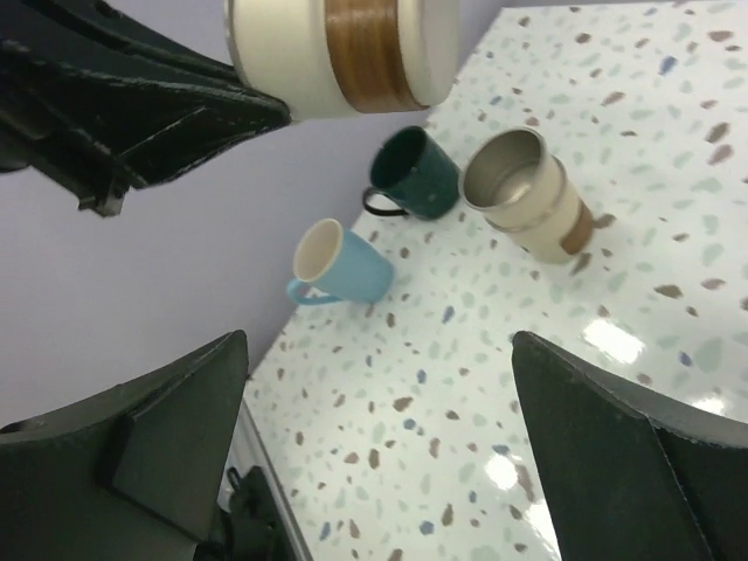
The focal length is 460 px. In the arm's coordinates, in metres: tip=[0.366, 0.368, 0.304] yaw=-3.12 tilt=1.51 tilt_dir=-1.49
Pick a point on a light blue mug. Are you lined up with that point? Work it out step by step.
Light blue mug: at (333, 262)
Where the gripper would land, going straight down: (643, 484)
Gap right in the picture ~ -0.222 m
Gap up in the picture ~ 0.246 m
Picture right, in the arm's axes = (cos(yaw), sin(yaw)) = (cos(-3.12), sin(-3.12)) = (-1.000, -0.022)
Picture up, in the arm's axes = (-sin(yaw), cos(yaw)) = (0.022, -1.000)
Move = gap right * picture right + gap up * picture up = -0.222 * (-1.000, -0.022) + 0.246 * (0.022, -1.000) = (0.227, -0.241) m
Goal = tip + move = (0.366, 0.368) + (0.227, -0.241) = (0.593, 0.127) m
Length of the move = sqrt(0.227**2 + (-0.241)**2) = 0.331 m
Lined up (within 0.02 m)? 0.331 >= 0.02, so no
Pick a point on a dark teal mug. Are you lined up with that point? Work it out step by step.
Dark teal mug: at (414, 174)
Where the gripper would land, going straight down: (643, 484)
Gap right in the picture ~ -0.116 m
Gap up in the picture ~ 0.324 m
Picture right, in the arm's axes = (cos(yaw), sin(yaw)) = (cos(-3.12), sin(-3.12)) = (-1.000, -0.022)
Picture up, in the arm's axes = (-sin(yaw), cos(yaw)) = (0.022, -1.000)
Move = gap right * picture right + gap up * picture up = -0.116 * (-1.000, -0.022) + 0.324 * (0.022, -1.000) = (0.123, -0.321) m
Goal = tip + move = (0.366, 0.368) + (0.123, -0.321) = (0.489, 0.047) m
Length of the move = sqrt(0.123**2 + (-0.321)**2) = 0.344 m
Lined up (within 0.02 m)? 0.344 >= 0.02, so no
